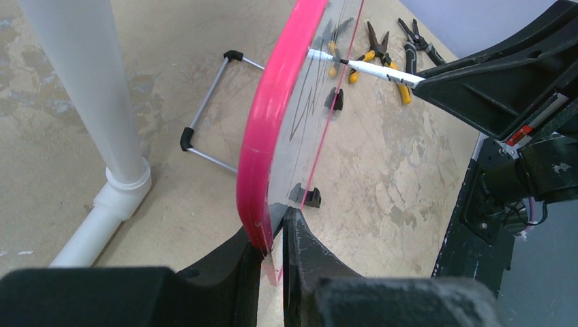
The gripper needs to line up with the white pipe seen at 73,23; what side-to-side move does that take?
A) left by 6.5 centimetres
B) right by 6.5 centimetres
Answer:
A) left by 6.5 centimetres
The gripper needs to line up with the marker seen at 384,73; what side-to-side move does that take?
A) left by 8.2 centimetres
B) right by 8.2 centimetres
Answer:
B) right by 8.2 centimetres
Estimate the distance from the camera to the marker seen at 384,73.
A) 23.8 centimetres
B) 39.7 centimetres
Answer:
A) 23.8 centimetres
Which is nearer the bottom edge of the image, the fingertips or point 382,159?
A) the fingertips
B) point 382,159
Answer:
A) the fingertips
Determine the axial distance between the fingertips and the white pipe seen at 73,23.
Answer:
1.9 centimetres.
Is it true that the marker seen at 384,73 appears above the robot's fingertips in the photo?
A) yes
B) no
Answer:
A) yes
